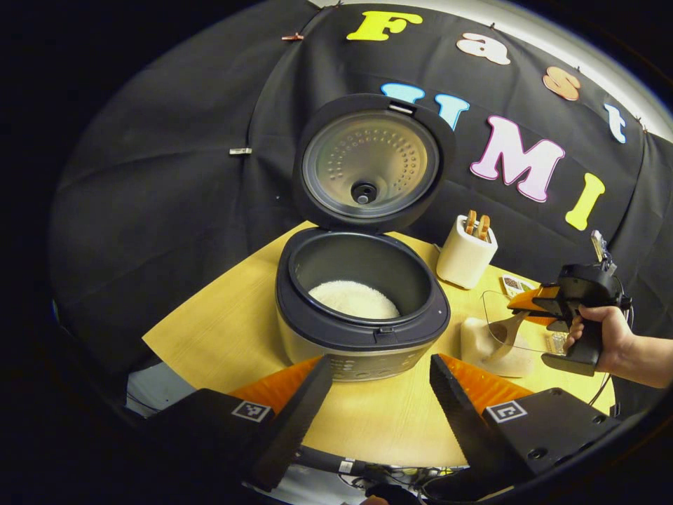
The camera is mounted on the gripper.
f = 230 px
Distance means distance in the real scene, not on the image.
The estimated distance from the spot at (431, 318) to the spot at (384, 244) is 17.5 cm.
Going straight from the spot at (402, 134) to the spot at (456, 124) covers 58.2 cm.
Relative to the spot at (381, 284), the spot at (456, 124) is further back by 20.1 cm.
